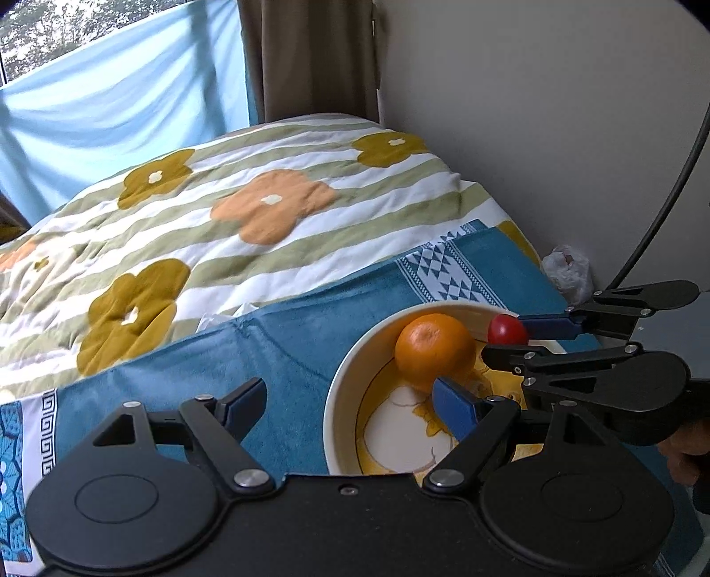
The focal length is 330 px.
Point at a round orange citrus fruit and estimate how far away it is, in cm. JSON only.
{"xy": [435, 345], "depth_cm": 22.0}
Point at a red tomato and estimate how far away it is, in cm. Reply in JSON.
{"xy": [506, 329], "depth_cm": 21.1}
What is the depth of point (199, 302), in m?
0.554
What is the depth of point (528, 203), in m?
0.804
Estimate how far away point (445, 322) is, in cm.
22.9
